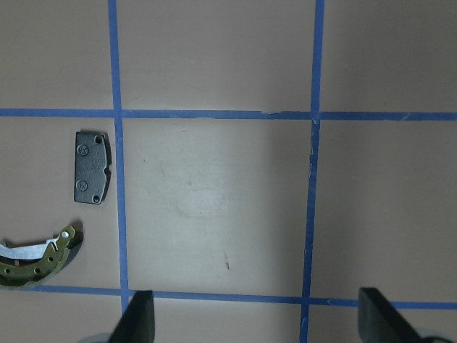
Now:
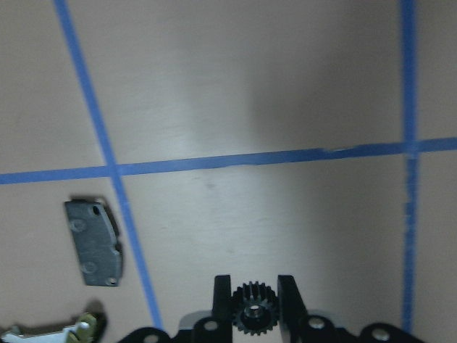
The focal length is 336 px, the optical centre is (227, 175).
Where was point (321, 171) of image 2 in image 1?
[257, 127]
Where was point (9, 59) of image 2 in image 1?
[65, 29]
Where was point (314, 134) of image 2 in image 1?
[255, 101]
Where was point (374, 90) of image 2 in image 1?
[292, 77]
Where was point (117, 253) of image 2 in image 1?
[106, 176]
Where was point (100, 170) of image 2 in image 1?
[108, 112]
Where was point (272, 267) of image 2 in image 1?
[217, 198]
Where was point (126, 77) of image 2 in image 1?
[140, 50]
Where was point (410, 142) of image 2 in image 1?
[315, 112]
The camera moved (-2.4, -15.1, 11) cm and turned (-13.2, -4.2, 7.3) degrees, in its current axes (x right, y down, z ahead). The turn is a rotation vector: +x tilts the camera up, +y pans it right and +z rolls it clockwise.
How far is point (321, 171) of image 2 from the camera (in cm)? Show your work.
In image 1: (257, 127)
Lens distortion: small
Without the rotation = (257, 127) rotated by (13.2, 4.2, -7.3) degrees = (273, 38)
Parallax in y = 38 - 171 = -133 px
Pixels from centre = 38 - 175 = -137 px
Depth = (focal length * move down - pixels from centre * move ahead) / parallax = (336 * (-15.1) - (-137) * 11) / (-133) = (-5073.6 - (-1507)) / (-133) = -3566.6 / (-133) = 26.8 cm
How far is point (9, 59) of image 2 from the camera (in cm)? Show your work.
In image 1: (65, 29)
Lens distortion: small
Without the rotation = (65, 29) rotated by (13.2, 4.2, -7.3) degrees = (52, -43)
Parallax in y = -43 - 59 = -102 px
Pixels from centre = -43 - 175 = -218 px
Depth = (focal length * move down - pixels from centre * move ahead) / parallax = (336 * (-15.1) - (-218) * 11) / (-102) = (-5073.6 - (-2398)) / (-102) = -2675.6 / (-102) = 26.2 cm
